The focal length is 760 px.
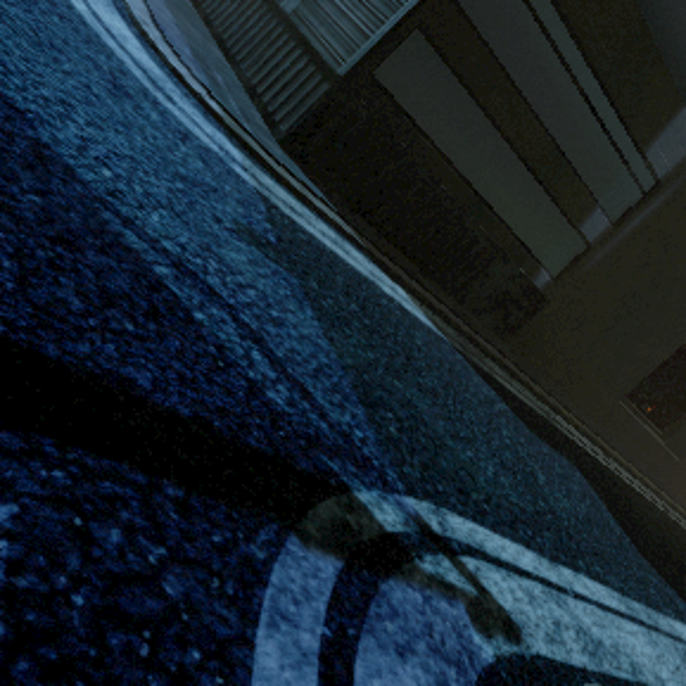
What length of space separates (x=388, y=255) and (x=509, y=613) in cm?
476

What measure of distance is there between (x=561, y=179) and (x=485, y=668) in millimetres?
6798

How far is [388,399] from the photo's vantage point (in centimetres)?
400

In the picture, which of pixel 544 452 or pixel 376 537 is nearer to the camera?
pixel 376 537

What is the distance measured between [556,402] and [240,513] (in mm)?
8095

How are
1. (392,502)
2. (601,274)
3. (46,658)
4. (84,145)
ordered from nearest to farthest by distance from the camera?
(46,658) < (392,502) < (84,145) < (601,274)

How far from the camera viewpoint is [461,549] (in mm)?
3185

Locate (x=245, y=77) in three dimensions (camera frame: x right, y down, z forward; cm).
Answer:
(-89, -270, 813)

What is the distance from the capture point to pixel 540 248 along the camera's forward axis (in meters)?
8.97

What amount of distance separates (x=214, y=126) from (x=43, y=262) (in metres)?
3.74

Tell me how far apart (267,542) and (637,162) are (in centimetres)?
793

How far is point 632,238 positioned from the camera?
30.4ft

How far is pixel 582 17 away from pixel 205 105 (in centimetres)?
378

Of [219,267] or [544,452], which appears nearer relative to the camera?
[219,267]

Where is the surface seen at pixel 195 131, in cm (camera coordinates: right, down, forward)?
(-88, -135, 519)

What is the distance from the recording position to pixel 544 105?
7746 mm

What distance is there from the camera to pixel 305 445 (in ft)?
9.22

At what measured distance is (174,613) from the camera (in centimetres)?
169

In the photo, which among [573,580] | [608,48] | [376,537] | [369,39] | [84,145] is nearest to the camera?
[376,537]

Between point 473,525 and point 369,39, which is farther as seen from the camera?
point 369,39

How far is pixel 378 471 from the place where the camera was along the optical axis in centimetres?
315

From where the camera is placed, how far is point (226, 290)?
11.2ft

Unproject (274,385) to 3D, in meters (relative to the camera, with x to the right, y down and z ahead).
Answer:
(-0.23, 0.16, 3.01)
